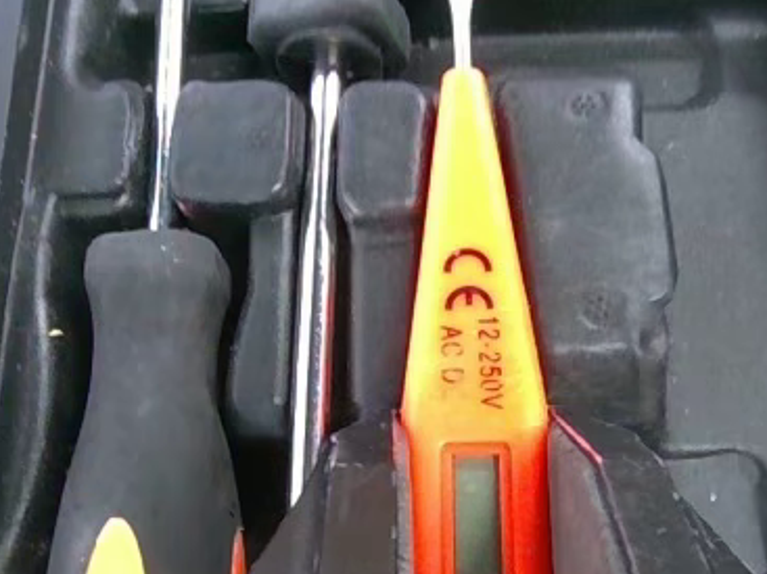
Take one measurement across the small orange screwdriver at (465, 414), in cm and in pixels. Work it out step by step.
Real size ≈ 1.6 cm
Edge pixels: (402, 416), (546, 413)
Size in the image = √((546 − 402)² + (416 − 413)²) = 144 px
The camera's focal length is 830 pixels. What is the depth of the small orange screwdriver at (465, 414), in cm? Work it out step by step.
Depth = focal length × real size / size in the image = 830 × 1.6 / 144 = 9.2 cm
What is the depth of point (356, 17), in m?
0.118
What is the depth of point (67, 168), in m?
0.116
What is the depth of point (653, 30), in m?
0.132
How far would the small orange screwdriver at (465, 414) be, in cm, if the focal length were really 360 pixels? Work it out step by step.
Depth = focal length × real size / size in the image = 360 × 1.6 / 144 = 4.0 cm
